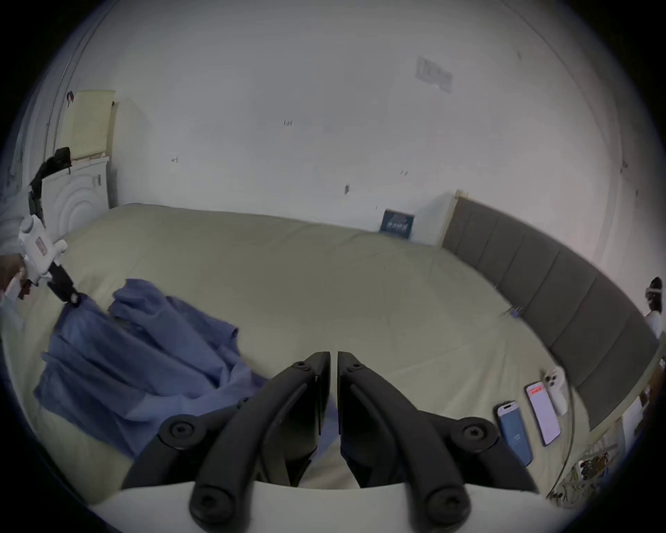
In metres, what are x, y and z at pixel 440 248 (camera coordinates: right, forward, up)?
(0.556, 0.928, 0.096)

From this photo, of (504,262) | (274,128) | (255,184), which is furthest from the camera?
(255,184)

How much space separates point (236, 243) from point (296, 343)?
0.419m

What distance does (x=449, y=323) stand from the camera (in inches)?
15.87

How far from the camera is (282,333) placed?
12.35 inches

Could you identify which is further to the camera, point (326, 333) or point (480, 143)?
point (480, 143)

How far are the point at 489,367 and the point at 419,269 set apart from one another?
0.407 metres

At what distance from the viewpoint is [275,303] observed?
37.5 centimetres

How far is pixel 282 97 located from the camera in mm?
679

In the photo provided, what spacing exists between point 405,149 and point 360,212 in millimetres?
404

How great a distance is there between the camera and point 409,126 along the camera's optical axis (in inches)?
30.45

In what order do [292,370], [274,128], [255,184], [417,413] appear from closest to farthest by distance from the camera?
[417,413] < [292,370] < [274,128] < [255,184]

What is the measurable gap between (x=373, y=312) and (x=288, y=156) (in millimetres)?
809

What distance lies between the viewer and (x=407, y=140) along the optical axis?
0.809m

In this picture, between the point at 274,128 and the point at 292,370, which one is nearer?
the point at 292,370

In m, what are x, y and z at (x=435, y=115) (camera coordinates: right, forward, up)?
(0.531, 0.734, 0.791)

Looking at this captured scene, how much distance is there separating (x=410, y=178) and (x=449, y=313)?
2.465ft

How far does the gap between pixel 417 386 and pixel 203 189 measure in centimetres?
118.3

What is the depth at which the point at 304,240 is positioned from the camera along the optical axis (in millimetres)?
693

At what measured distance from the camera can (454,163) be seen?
863mm

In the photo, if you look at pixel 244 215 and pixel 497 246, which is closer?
pixel 497 246

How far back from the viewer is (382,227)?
1031mm

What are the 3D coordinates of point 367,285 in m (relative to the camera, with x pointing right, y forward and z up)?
(0.088, 0.495, -0.047)
